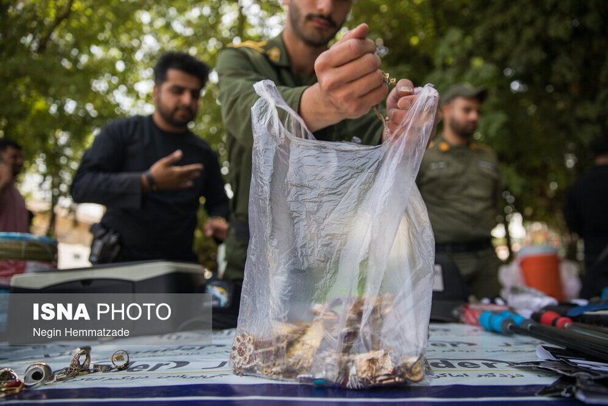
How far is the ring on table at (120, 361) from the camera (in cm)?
85.1
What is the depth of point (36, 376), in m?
0.721
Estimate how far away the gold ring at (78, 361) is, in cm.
83.3
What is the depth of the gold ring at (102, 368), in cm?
84.0
